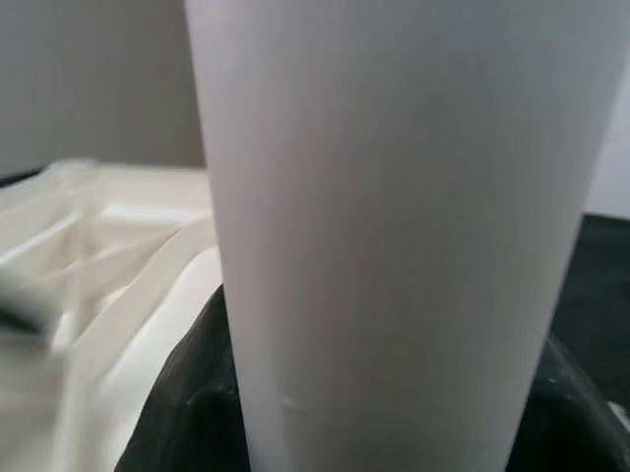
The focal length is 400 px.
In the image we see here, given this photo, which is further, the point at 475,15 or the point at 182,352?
the point at 182,352

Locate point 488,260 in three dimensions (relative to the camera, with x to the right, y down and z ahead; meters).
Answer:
(0.022, 0.004, 0.052)

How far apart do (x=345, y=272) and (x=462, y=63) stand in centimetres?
2.8

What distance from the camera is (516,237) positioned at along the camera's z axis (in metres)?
0.051

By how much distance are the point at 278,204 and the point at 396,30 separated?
25 millimetres

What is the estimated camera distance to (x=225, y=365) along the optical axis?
6.1 cm

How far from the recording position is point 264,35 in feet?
0.152

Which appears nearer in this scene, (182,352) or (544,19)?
(544,19)

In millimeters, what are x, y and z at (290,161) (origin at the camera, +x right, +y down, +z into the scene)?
(-3, -9, 50)

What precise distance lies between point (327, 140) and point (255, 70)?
0.49 inches

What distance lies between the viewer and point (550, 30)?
42 millimetres

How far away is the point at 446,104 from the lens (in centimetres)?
4.4

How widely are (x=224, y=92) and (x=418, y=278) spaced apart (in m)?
0.035

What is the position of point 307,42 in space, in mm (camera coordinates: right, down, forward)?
(-1, -21, 44)

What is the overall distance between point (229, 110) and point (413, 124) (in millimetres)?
24

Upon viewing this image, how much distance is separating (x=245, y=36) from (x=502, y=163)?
3.4 cm

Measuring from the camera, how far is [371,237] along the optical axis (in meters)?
0.051

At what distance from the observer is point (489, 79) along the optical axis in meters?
0.043

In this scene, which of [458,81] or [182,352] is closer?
[458,81]

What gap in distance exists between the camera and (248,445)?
0.063m

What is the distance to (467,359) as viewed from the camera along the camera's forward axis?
58mm
